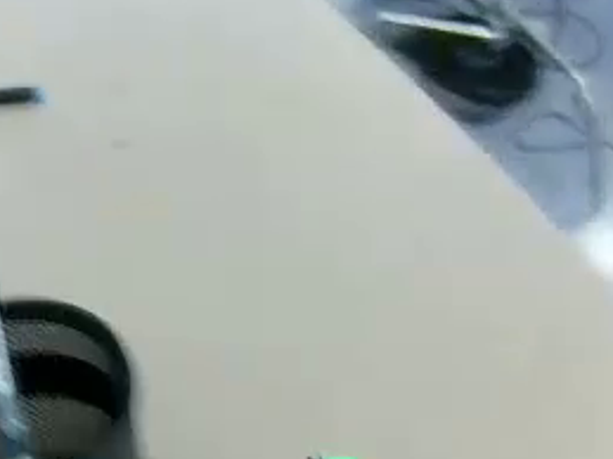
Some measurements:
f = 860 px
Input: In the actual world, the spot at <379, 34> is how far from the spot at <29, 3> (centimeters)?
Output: 151.4 cm
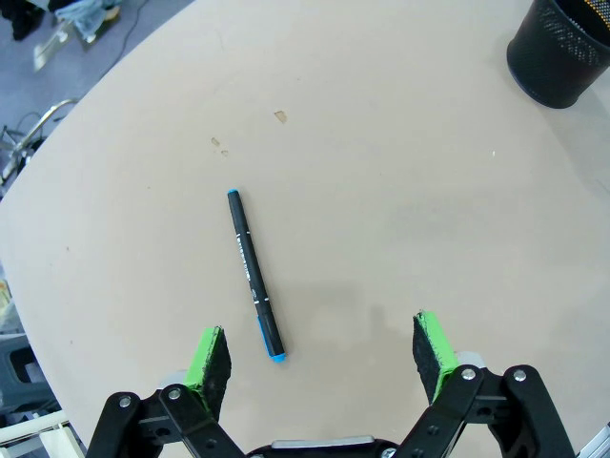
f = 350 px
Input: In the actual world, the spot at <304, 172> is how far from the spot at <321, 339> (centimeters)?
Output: 12.3 cm
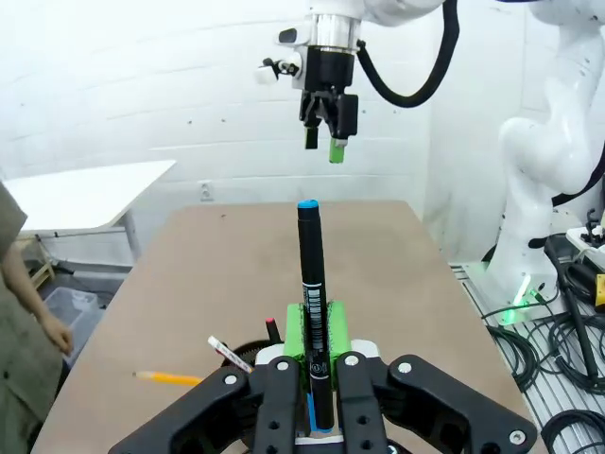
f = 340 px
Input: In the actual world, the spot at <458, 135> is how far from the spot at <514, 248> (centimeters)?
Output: 110.8 cm
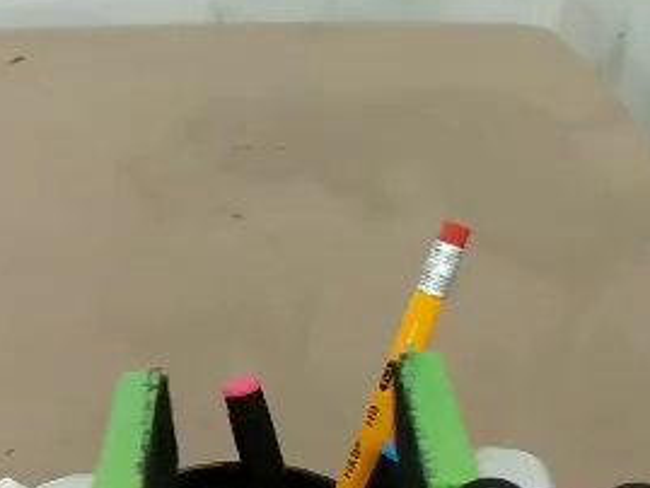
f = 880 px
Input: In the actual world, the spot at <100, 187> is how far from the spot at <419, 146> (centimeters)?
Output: 19.7 cm
